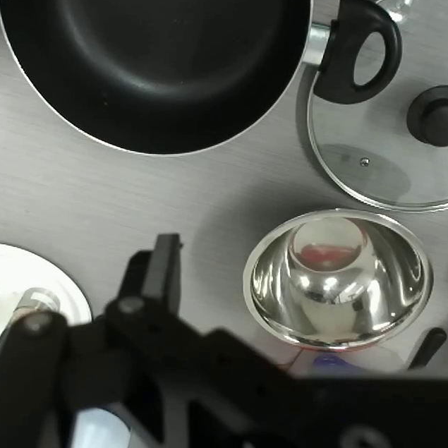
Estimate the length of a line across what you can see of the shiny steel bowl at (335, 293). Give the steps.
True size ≈ 19.7 cm
Opposite edges: (243, 296), (428, 264)
Size in pixels = sqrt((428 - 243)^2 + (296 - 264)^2) = 188 px
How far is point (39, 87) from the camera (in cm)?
44.0
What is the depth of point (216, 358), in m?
0.09
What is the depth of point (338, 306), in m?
0.61
